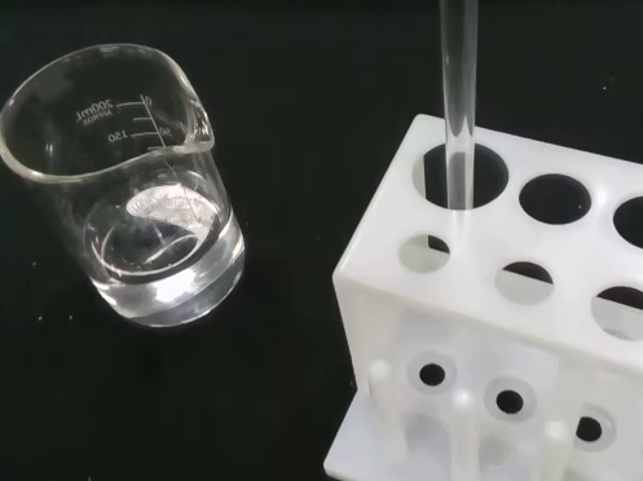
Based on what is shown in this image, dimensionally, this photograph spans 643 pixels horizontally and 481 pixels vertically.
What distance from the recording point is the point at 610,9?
1.362ft

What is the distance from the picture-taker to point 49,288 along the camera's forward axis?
35.7cm

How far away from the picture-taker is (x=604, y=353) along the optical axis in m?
0.21

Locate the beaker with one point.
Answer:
(124, 190)

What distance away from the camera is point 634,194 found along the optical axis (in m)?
0.23

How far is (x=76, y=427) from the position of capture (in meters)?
0.32

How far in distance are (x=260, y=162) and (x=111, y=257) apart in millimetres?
103

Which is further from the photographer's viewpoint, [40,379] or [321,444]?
[40,379]

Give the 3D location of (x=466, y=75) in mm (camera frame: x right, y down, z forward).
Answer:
(36, -41, 195)

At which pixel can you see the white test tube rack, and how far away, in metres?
(586, 351), 0.208 metres

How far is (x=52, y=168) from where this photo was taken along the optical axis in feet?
0.99

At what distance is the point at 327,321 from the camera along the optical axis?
0.33 meters

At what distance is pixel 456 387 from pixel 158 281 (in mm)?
122

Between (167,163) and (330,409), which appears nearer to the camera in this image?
(167,163)

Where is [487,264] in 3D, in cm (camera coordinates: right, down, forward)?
(4.8, 0.7, 22.7)

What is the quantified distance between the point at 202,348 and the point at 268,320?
0.03 m

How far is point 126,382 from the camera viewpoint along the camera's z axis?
0.32 m

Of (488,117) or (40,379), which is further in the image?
(488,117)

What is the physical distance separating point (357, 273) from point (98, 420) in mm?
142
